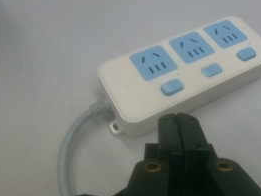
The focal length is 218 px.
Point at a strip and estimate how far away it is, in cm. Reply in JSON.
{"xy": [185, 72], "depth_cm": 19.5}
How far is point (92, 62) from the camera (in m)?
0.24
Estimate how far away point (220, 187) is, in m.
0.06
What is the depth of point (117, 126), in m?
0.20
